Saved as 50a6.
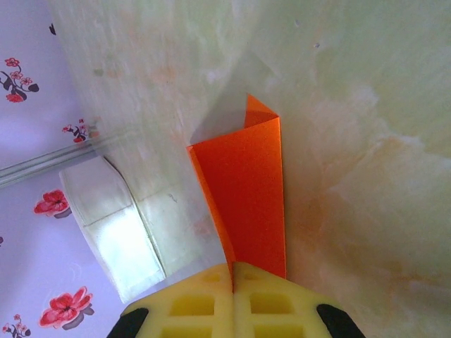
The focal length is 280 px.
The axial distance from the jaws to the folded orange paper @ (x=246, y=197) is 2.2 centimeters.
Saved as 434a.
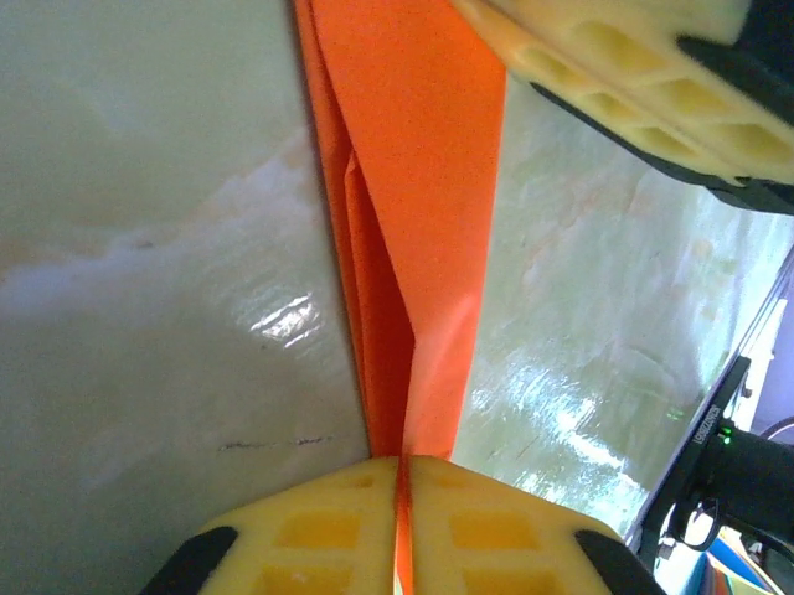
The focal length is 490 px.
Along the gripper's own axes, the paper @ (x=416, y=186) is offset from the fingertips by 0.2 centimeters right, 5.0 centimeters up and 0.7 centimeters forward.
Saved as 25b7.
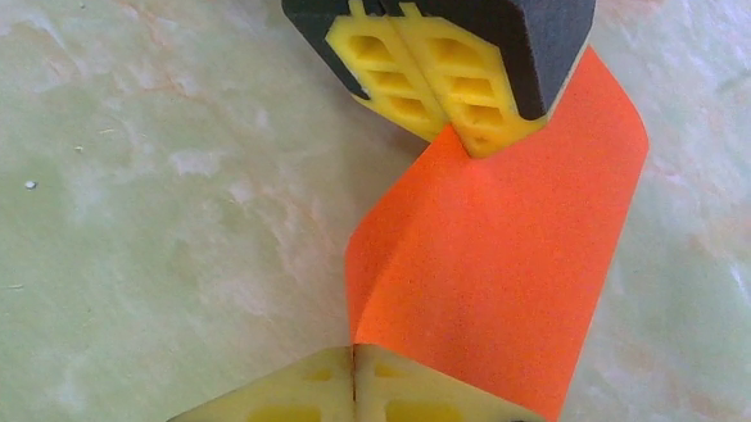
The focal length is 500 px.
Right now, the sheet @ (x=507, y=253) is 8.5 centimeters from the gripper tips.
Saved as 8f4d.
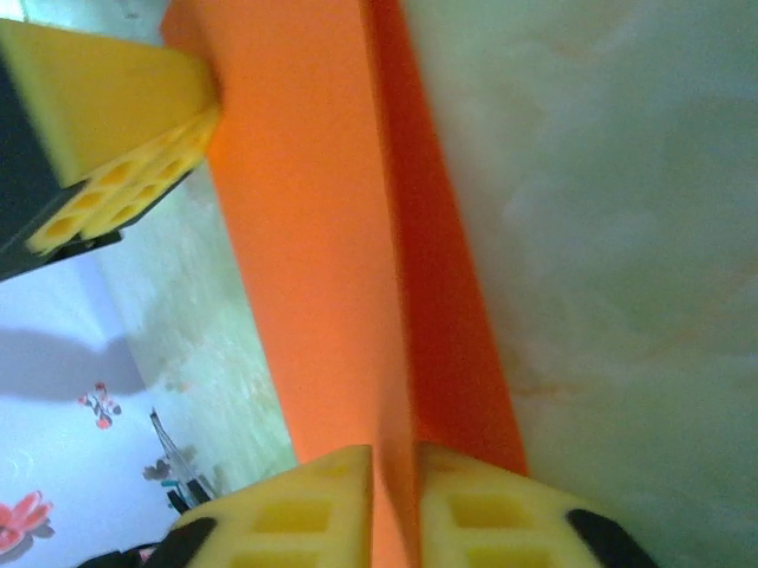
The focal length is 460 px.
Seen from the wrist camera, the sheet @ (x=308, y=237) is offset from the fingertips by 1.9 centimeters left.
